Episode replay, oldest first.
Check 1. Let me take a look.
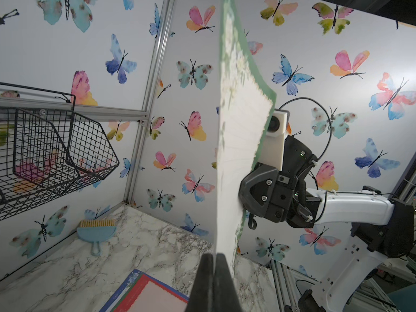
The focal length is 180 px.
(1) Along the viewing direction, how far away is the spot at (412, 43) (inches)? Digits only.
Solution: 22.9
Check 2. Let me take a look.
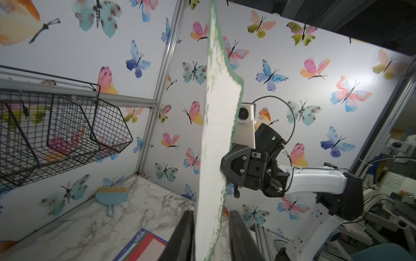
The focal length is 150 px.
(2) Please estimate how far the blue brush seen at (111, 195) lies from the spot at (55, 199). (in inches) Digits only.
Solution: 7.1
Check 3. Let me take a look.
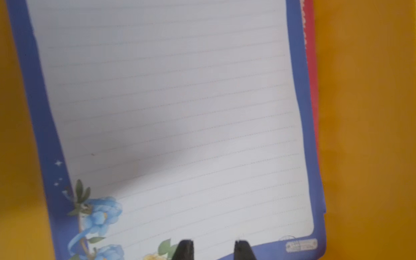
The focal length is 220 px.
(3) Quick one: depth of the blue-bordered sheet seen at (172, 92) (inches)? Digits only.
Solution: 5.3
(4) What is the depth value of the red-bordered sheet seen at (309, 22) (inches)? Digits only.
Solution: 6.0
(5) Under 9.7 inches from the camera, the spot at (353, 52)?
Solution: yes
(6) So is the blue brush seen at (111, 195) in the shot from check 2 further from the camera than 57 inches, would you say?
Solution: no
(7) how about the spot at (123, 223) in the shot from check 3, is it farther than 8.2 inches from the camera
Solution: no
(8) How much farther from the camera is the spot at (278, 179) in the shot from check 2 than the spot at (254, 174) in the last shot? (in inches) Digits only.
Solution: 7.0
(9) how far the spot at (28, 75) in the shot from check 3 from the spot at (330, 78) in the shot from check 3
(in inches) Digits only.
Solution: 6.9
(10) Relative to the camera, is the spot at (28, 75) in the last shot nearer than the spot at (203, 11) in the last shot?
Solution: yes
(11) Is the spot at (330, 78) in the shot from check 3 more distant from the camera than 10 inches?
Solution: no
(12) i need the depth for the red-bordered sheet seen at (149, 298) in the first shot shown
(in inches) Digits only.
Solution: 19.4
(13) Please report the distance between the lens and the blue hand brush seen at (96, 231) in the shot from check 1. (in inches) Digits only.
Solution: 24.5
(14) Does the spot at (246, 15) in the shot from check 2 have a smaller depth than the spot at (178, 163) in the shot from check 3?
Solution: no
